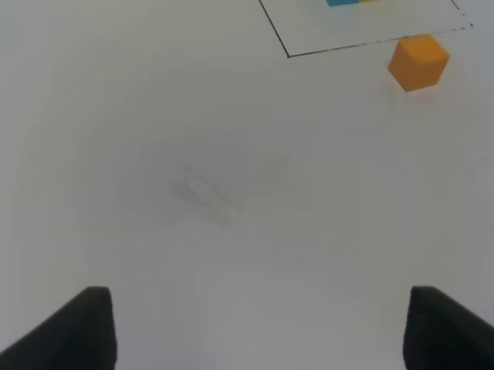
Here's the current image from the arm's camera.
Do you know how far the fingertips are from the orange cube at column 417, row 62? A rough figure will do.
~41 centimeters
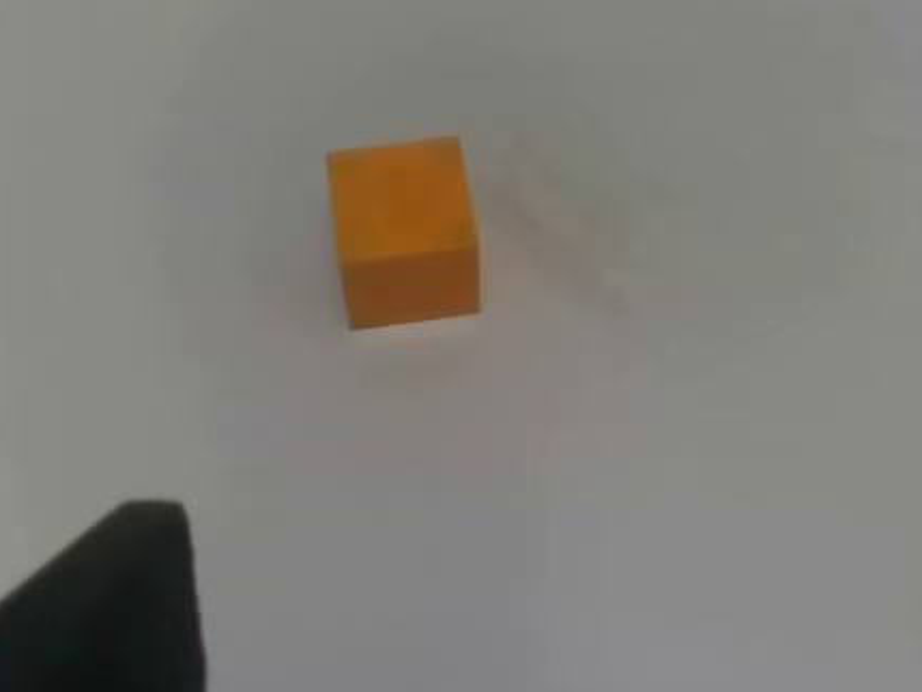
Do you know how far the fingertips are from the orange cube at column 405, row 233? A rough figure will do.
~24 centimeters
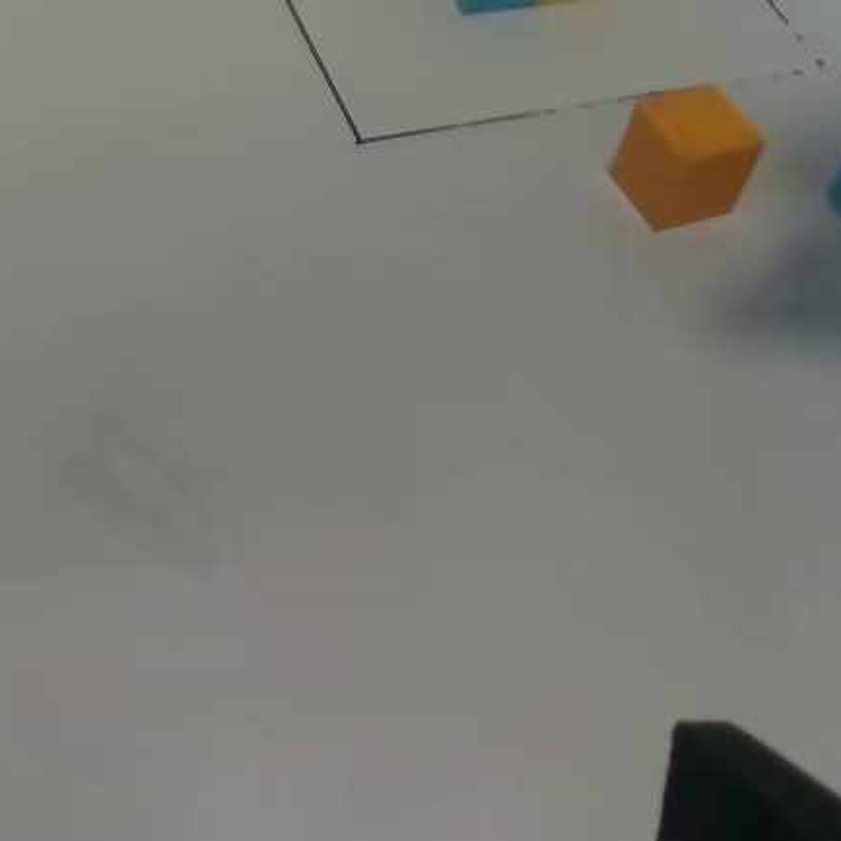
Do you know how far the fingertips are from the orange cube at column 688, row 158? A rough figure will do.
~41 centimeters
